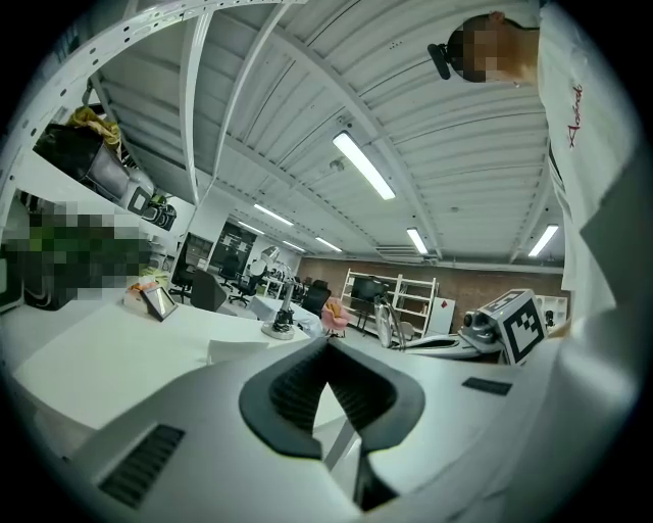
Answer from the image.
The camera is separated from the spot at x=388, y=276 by 15.4 feet.
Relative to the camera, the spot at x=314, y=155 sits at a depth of 7.1 feet.
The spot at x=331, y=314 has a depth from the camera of 10.2 feet.
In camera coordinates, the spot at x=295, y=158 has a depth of 7.6 feet.
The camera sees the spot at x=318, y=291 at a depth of 9.7 feet.
